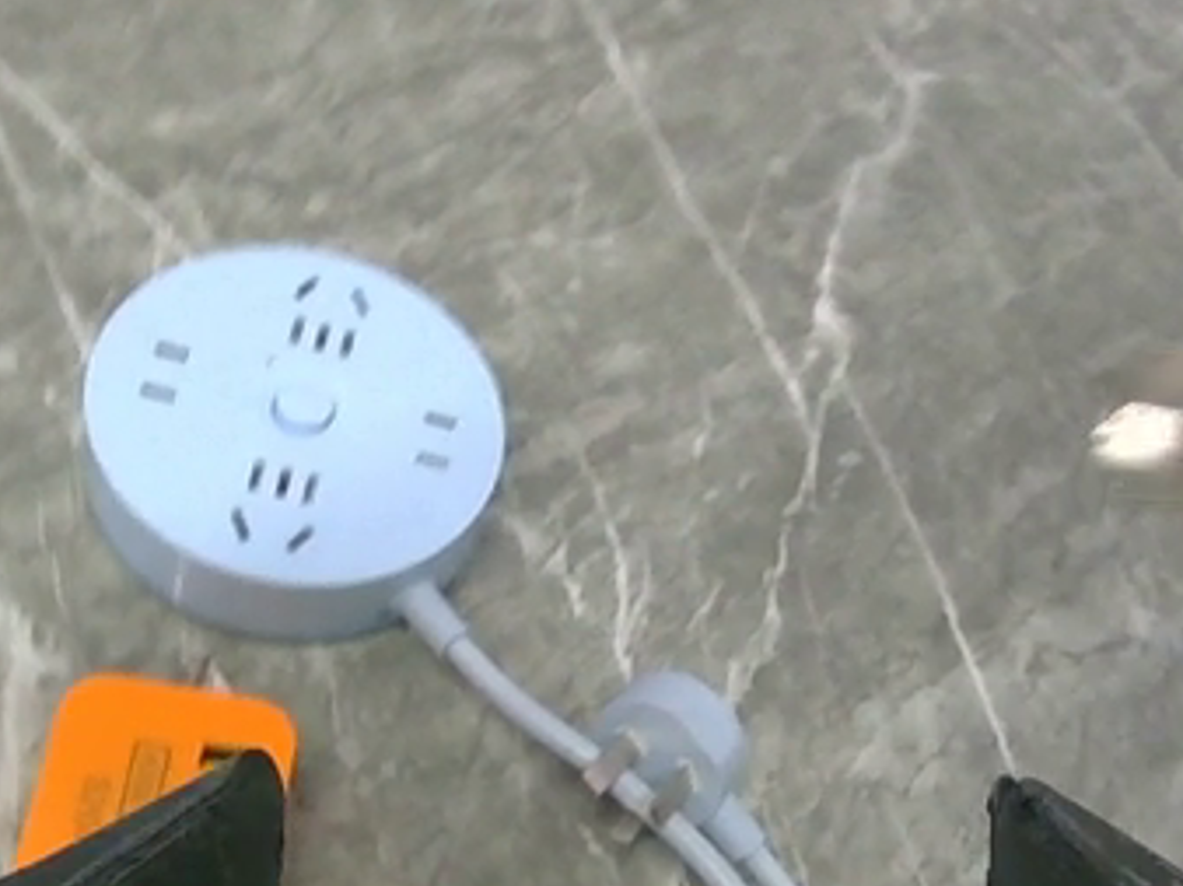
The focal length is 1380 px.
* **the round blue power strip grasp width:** 9.9 cm.
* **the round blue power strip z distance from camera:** 33.0 cm.
